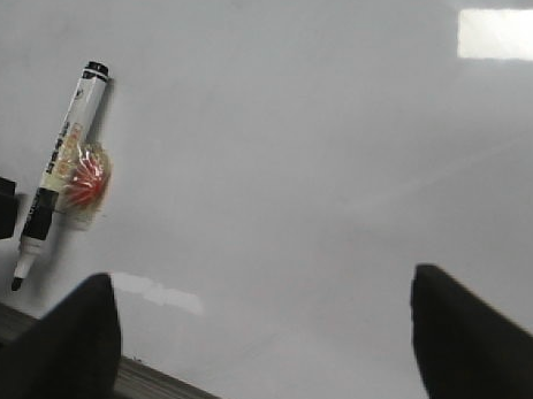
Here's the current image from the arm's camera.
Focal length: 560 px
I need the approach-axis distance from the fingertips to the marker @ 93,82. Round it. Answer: about 24 cm
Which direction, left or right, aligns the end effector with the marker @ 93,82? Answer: left
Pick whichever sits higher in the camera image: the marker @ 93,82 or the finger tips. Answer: the marker @ 93,82
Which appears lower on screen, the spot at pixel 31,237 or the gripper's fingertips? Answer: the gripper's fingertips
